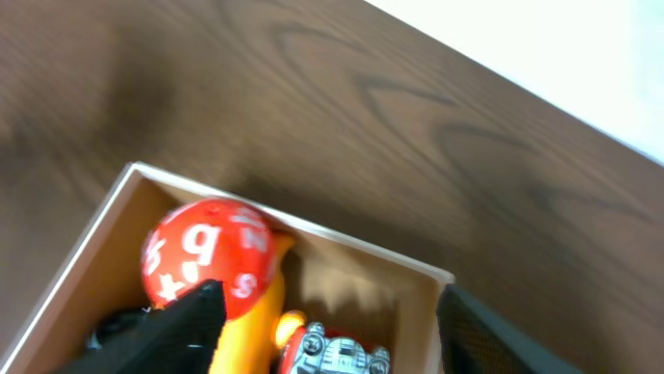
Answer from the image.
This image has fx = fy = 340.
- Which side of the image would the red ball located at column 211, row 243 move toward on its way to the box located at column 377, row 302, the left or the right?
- Right.
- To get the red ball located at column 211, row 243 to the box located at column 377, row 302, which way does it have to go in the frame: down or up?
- Down.
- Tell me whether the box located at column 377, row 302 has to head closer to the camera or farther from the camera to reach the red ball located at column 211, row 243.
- Closer.
